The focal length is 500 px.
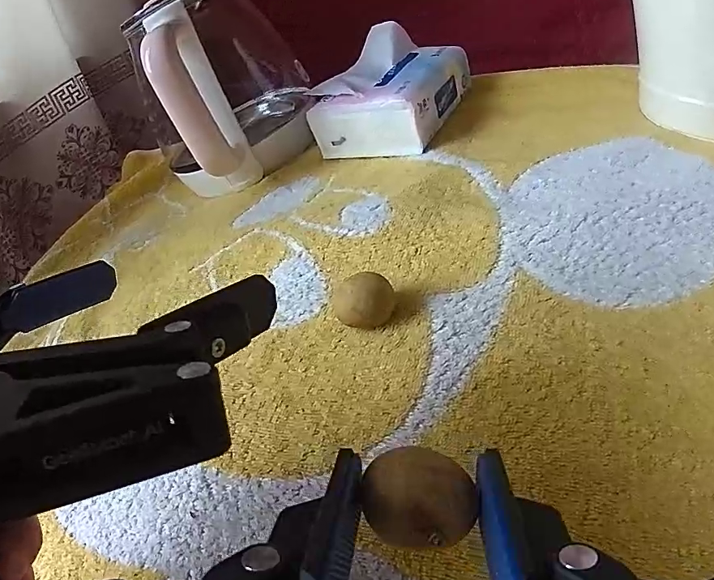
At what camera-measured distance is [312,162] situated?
0.405 meters

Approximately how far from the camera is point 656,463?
13.1cm

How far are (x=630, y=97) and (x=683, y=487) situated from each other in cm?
32.2

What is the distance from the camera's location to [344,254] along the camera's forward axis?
27.4 cm

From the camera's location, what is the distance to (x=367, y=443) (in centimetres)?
17.9

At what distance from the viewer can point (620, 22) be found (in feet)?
2.082

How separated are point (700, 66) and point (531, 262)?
18.8 cm

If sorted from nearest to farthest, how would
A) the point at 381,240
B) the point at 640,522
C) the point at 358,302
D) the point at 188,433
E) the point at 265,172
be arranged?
the point at 188,433, the point at 640,522, the point at 358,302, the point at 381,240, the point at 265,172

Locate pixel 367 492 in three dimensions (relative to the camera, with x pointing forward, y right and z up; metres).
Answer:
(0.112, 0.002, -0.048)

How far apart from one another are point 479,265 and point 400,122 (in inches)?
6.06

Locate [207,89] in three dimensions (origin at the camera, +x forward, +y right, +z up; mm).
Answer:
(342, -114, 151)

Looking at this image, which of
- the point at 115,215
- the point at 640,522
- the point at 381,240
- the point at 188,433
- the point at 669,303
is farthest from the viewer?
the point at 115,215

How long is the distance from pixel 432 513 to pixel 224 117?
333mm

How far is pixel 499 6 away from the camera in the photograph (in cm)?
71.7

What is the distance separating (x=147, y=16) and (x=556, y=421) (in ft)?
1.327

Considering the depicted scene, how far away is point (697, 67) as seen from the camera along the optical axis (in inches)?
9.46

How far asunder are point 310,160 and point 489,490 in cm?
35.3

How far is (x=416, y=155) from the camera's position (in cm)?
35.2

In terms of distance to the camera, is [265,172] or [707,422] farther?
[265,172]

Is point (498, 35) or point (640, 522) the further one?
point (498, 35)

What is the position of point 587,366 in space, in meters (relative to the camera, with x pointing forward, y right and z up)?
(0.170, 0.086, -0.028)

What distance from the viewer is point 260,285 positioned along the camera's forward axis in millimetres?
158
